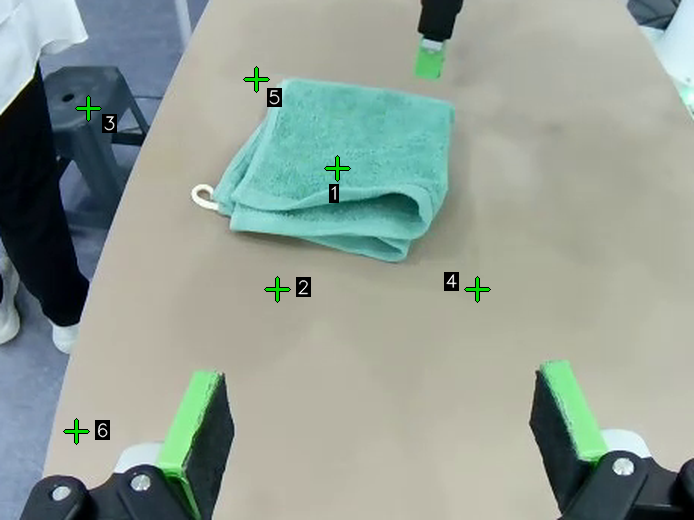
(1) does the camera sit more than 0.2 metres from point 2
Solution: yes
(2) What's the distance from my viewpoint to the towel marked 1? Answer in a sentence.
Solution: The towel marked 1 appears at a camera distance of 0.468 metres.
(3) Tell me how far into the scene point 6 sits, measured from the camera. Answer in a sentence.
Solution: From where the picture was taken, point 6 is about 0.340 metres away.
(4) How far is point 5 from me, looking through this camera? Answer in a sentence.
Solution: The estimated depth of point 5 from the camera is 0.556 metres.
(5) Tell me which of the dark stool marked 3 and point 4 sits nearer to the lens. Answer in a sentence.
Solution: The dark stool marked 3 and point 4 differ in depth, and the closer of them is point 4.
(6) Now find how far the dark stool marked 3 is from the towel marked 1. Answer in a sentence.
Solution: The straight-line distance between the towel marked 1 and the dark stool marked 3 is 1.056 metres.
